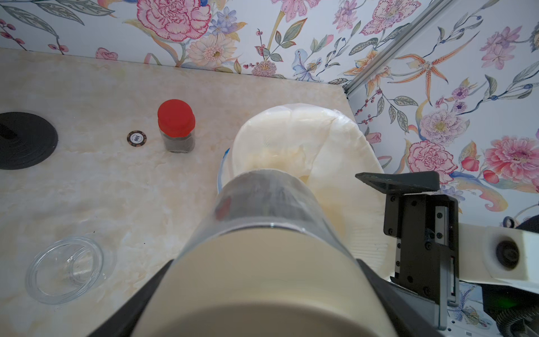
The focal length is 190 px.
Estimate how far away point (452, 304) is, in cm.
17.4
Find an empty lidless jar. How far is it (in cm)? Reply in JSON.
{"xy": [68, 268], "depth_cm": 34.4}
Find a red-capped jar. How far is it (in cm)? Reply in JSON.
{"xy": [176, 128], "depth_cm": 37.6}
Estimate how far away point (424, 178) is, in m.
0.197
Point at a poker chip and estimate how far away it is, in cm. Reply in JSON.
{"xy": [136, 138], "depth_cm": 46.1}
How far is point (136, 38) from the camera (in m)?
0.469
